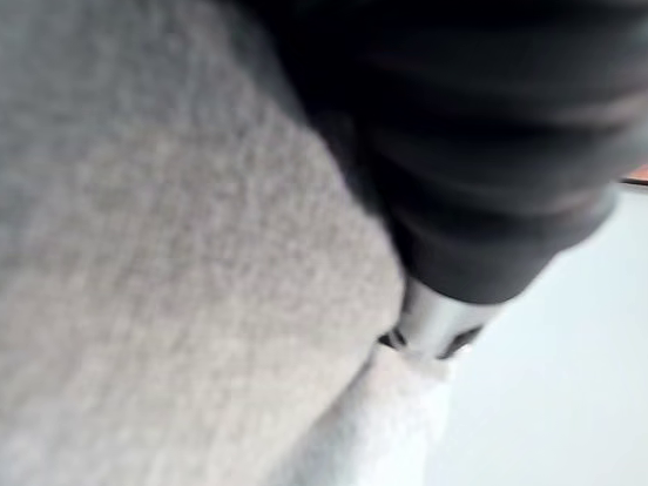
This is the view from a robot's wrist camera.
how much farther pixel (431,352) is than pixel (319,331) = 2.2 centimetres
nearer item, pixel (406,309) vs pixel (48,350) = pixel (48,350)
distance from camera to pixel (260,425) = 6.3 centimetres
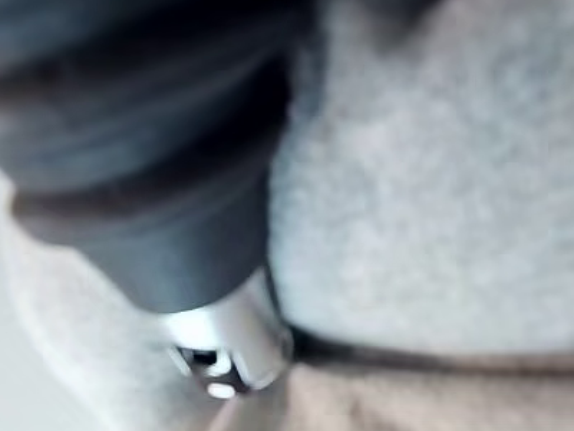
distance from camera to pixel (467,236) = 6.3 centimetres
